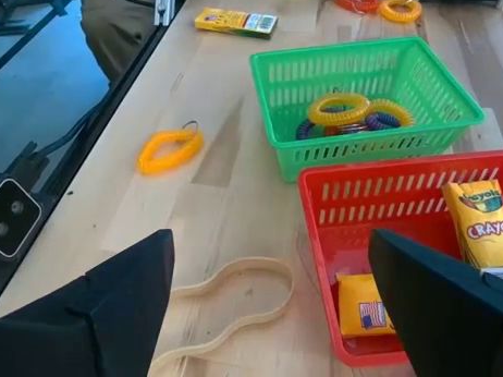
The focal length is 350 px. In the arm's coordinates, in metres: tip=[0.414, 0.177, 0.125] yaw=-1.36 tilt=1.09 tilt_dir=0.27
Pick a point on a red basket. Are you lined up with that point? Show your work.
Red basket: at (382, 195)
Spot straight below the gripper: (284, 358)
Gap right in the picture: about 0.072 m
Gap up in the picture: about 0.092 m
Picture right, in the arm's axes = (cos(yaw), sin(yaw)) = (cos(-1.36), sin(-1.36)) = (0.209, -0.978)
Picture up, in the arm's axes = (-sin(yaw), cos(yaw)) = (0.978, 0.209)
Move = gap right * picture right + gap up * picture up = 0.072 * (0.209, -0.978) + 0.092 * (0.978, 0.209) = (0.105, -0.051) m
New position = tip + move = (0.414, 0.177) + (0.105, -0.051) = (0.519, 0.126) m
Distance to move = sqrt(0.105^2 + (-0.051)^2) = 0.117 m
Lined up (within 0.02 m)? 0.117 >= 0.02, so no
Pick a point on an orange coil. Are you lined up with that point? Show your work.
Orange coil: at (355, 1)
Spot straight below the gripper: (284, 358)
Gap right in the picture: about 0.120 m
Gap up in the picture: about 0.420 m
Picture right, in the arm's axes = (cos(yaw), sin(yaw)) = (cos(-1.36), sin(-1.36)) = (0.209, -0.978)
Picture up, in the arm's axes = (-sin(yaw), cos(yaw)) = (0.978, 0.209)
Move = gap right * picture right + gap up * picture up = 0.120 * (0.209, -0.978) + 0.420 * (0.978, 0.209) = (0.436, -0.030) m
New position = tip + move = (0.414, 0.177) + (0.436, -0.030) = (0.850, 0.147) m
Distance to move = sqrt(0.436^2 + (-0.030)^2) = 0.437 m
Lined up (within 0.02 m)? 0.437 >= 0.02, so no
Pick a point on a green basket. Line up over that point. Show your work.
Green basket: at (392, 70)
Spot straight below the gripper: (284, 358)
Gap right in the picture: about 0.114 m
Gap up in the picture: about 0.233 m
Picture right, in the arm's axes = (cos(yaw), sin(yaw)) = (cos(-1.36), sin(-1.36)) = (0.209, -0.978)
Picture up, in the arm's axes = (-sin(yaw), cos(yaw)) = (0.978, 0.209)
Move = gap right * picture right + gap up * picture up = 0.114 * (0.209, -0.978) + 0.233 * (0.978, 0.209) = (0.252, -0.063) m
New position = tip + move = (0.414, 0.177) + (0.252, -0.063) = (0.666, 0.114) m
Distance to move = sqrt(0.252^2 + (-0.063)^2) = 0.260 m
Lined up before the move (within 0.02 m)? 0.260 >= 0.02, so no
